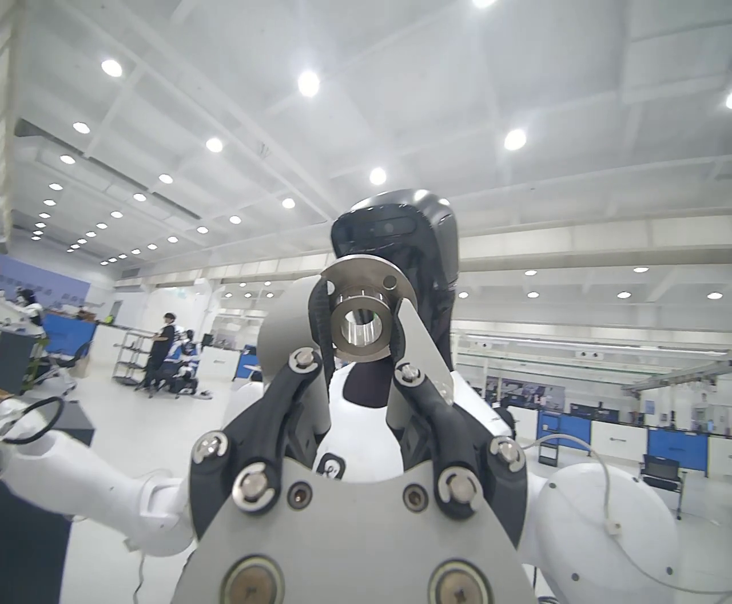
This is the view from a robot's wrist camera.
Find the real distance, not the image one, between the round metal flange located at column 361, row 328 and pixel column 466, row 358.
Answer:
roughly 8492 mm
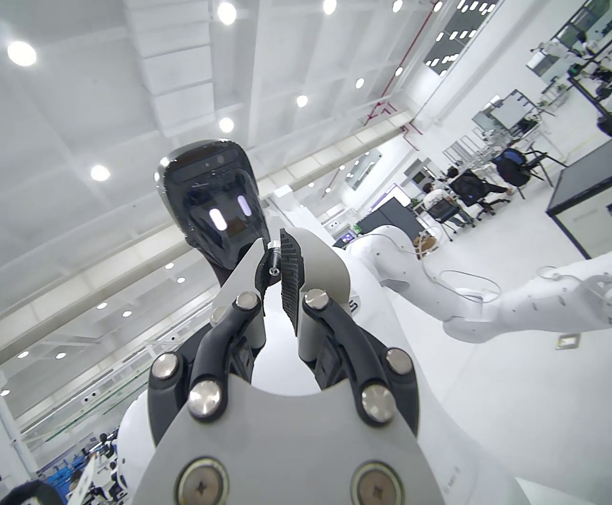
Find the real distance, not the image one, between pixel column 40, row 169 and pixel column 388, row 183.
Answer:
roughly 6672 mm
